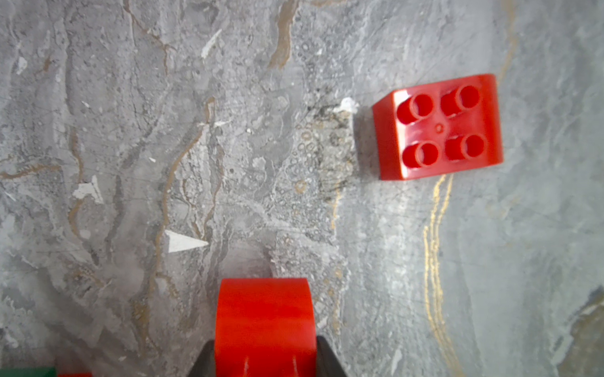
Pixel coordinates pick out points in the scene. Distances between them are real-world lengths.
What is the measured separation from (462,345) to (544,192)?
0.236 ft

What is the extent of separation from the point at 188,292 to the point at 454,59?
0.493ft

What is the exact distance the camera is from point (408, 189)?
0.409 feet

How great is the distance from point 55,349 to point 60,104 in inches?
4.20

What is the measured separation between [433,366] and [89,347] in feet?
0.521

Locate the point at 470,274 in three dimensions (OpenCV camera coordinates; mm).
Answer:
(73, 36, 129)

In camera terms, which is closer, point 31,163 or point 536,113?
point 31,163

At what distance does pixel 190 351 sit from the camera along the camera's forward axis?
115 mm

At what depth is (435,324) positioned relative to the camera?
12.7 cm

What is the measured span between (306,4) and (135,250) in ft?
0.412

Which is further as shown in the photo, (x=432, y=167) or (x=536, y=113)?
(x=536, y=113)

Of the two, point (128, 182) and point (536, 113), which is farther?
point (536, 113)

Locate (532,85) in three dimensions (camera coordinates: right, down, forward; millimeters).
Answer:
(95, -41, 130)

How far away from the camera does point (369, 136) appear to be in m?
0.122

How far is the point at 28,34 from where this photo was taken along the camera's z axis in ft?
0.338

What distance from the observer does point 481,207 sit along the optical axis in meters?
0.128

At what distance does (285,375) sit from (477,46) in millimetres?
141

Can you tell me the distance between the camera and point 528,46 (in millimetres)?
129

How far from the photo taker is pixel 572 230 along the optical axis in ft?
0.437

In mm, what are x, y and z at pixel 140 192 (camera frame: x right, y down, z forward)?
(-73, 2, 111)

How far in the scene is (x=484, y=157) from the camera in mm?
108
